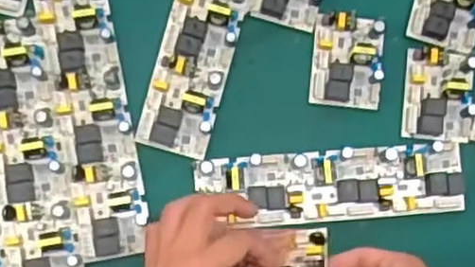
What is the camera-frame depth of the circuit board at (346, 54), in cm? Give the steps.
Edges: (348, 12), (348, 108)
True size across the view: about 8.5 cm
Size in pixels = 108 - 12 = 96 px
Focal length: about 710 px
Depth = focal length * true size / size in pixels = 710 * 8.5 / 96 = 62.9 cm
